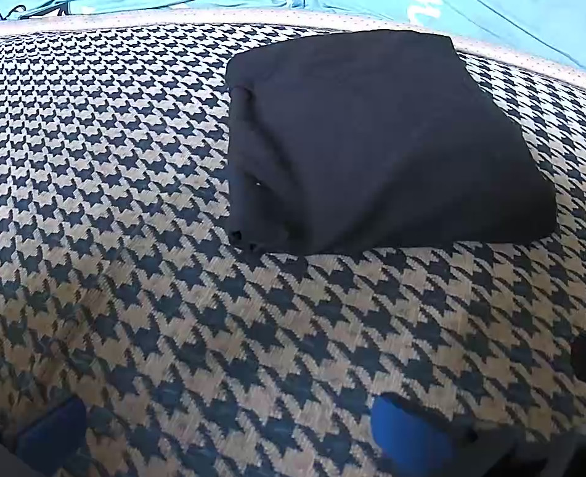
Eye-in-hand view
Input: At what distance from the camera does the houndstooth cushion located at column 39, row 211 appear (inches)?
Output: 10.8 in
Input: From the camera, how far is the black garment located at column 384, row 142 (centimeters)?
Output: 27.3 cm
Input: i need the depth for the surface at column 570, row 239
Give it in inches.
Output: 10.3 in
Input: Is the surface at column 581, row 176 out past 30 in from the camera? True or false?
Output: false
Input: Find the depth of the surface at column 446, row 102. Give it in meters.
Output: 0.294 m
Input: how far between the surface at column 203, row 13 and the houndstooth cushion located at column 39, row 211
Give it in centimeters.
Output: 35.8 cm
